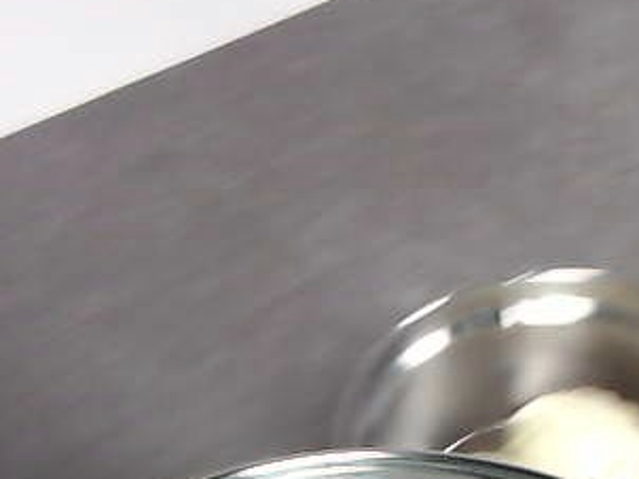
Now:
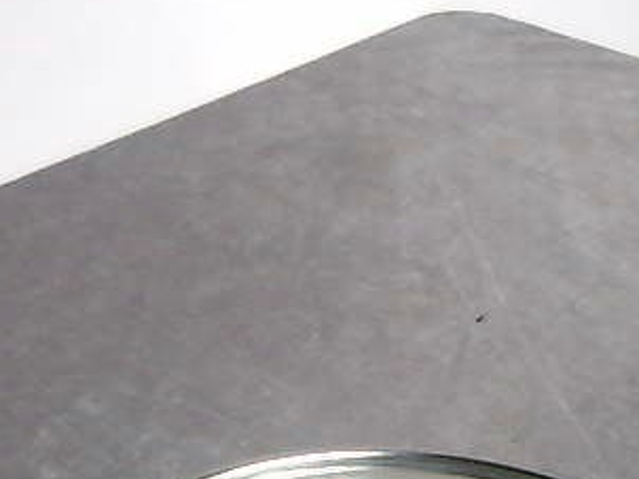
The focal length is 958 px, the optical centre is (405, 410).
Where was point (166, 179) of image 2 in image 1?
[392, 30]
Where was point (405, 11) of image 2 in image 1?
out of view
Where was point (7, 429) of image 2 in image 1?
[292, 219]
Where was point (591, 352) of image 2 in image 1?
out of view
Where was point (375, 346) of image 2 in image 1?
[550, 183]
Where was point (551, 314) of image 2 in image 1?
out of view
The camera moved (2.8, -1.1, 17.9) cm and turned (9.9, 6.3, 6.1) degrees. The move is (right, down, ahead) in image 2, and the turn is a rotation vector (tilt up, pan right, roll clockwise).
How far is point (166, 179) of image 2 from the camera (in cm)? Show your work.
Same point in image 1: (392, 30)
Lens distortion: small
Corrected for the turn = (392, 30) rotated by (-9.9, -6.3, -6.1) degrees = (259, 217)
Disparity in x = 259 - 166 = 93 px
Pixels from centre = 259 - 405 = -146 px
Depth = (focal length · move right - pixels from centre · move ahead) / disparity = (958 · 2.8 - (-146) · 17.9) / 93 = (2682.4 - (-2613.4)) / 93 = 5295.8 / 93 = 56.9 cm
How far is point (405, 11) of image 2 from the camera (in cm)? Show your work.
Same point in image 1: out of view, so can't triangulate
Depth ≈ 78.2 cm
